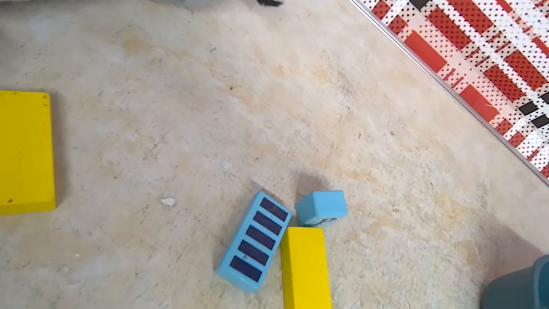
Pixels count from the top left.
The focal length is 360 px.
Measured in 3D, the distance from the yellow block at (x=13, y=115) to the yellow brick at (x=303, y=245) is 18.0 centimetres.
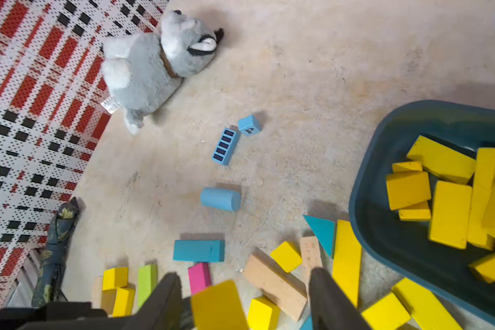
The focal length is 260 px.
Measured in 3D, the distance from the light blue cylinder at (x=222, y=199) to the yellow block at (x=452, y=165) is 28.7 centimetres.
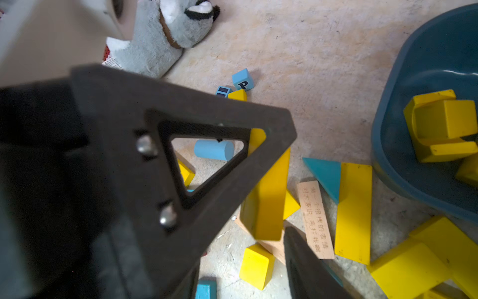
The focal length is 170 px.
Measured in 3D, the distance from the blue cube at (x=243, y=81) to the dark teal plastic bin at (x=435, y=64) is 22.9 centimetres.
